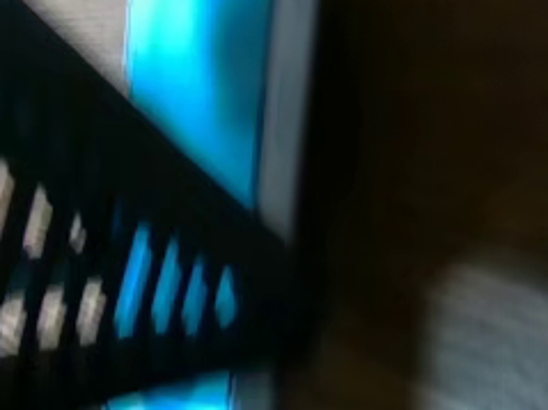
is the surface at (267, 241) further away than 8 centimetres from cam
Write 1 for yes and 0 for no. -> 1
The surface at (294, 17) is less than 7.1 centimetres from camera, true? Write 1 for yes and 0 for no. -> 0
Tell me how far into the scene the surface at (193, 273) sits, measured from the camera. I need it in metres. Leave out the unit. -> 0.101
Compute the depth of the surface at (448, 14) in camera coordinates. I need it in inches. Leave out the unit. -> 4.5
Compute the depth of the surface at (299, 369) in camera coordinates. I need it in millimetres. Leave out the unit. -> 140
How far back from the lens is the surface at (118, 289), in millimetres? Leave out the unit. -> 94
